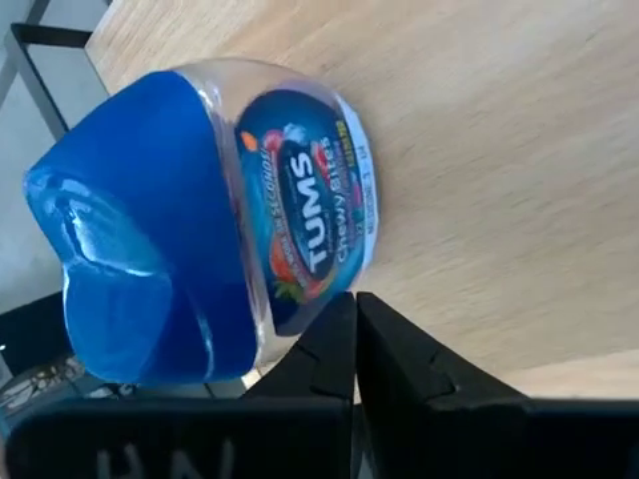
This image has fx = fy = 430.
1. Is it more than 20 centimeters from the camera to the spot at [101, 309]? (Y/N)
N
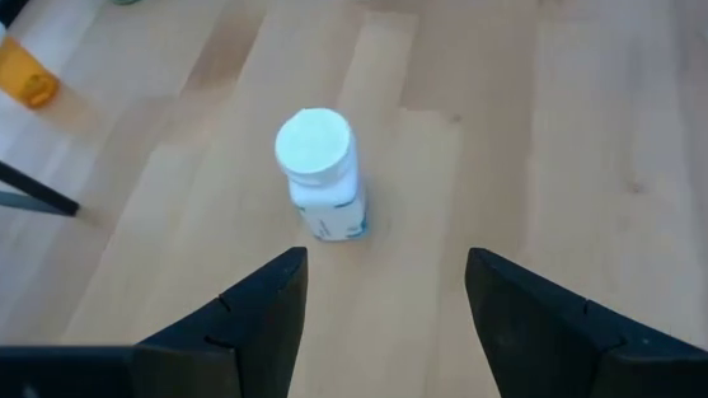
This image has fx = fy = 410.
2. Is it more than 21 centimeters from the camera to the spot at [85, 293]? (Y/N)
Y
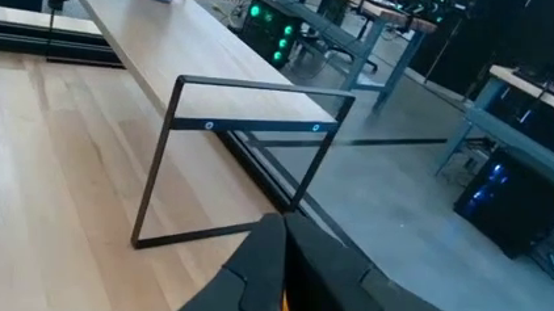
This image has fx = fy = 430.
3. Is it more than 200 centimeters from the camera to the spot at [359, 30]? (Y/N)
Y
